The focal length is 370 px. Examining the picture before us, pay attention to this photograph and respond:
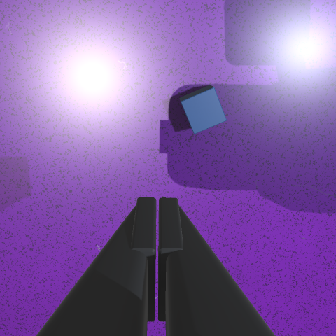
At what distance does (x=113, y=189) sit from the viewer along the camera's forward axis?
0.247 meters

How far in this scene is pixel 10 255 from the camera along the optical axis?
10.24 inches

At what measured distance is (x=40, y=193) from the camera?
24.7 cm

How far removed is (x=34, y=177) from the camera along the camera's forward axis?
0.244 meters

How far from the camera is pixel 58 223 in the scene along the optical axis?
254 millimetres

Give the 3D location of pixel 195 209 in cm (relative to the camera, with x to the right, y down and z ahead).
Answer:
(1.9, 2.8, 25.2)

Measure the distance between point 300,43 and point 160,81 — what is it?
8.7cm

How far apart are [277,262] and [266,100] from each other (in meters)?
0.115

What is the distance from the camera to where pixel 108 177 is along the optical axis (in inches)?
9.64

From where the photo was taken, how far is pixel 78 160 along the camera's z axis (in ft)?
0.791

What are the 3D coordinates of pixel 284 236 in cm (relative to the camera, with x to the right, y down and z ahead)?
(8.1, 4.8, 25.8)

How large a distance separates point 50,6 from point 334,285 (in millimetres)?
266

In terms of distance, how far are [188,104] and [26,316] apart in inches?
7.73

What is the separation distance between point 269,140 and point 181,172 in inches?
2.38

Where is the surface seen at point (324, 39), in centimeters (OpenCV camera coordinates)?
(9.4, -7.7, 22.2)

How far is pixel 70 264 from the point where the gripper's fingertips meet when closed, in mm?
169

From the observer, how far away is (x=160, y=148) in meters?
0.240

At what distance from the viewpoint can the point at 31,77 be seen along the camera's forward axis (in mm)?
226

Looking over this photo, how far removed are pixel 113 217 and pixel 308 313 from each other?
162 millimetres
